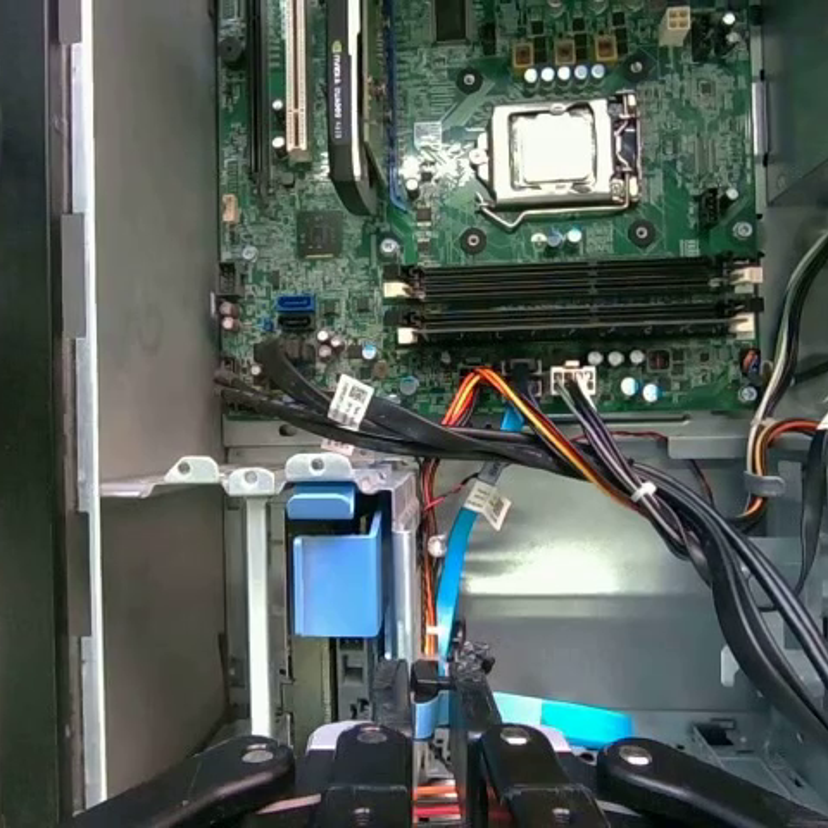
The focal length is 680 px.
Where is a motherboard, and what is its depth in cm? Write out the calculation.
Pixel: (506, 185)
Edges: (219, 208), (756, 208)
Span in the image = 756 - 219 = 537 px
Physical span ≈ 24.4 cm
Distance = focal length · physical span / span in the image = 680 · 24.4 / 537 = 30.9 cm
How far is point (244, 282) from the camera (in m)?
0.322
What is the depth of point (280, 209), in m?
0.322
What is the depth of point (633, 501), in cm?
24.9
